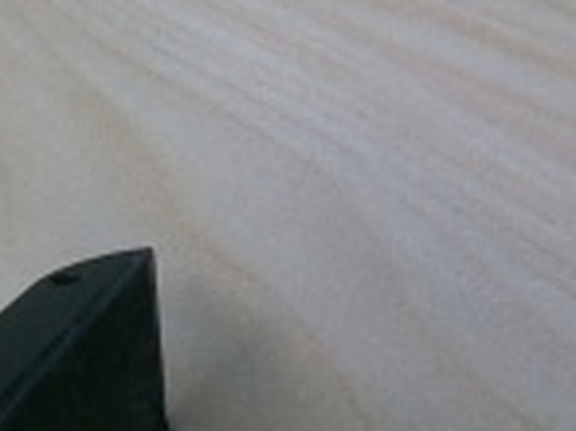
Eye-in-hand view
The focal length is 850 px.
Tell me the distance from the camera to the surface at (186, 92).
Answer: roughly 12.9 centimetres
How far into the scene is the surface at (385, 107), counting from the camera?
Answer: roughly 12.4 centimetres
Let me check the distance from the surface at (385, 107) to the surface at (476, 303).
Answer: roughly 3.3 centimetres
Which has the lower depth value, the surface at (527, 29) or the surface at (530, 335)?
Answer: the surface at (530, 335)
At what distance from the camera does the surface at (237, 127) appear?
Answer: roughly 12.5 centimetres
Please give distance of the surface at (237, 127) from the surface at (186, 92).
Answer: roughly 1.0 centimetres
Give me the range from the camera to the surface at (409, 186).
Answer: roughly 11.7 centimetres
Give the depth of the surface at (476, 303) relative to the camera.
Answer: roughly 10.6 centimetres
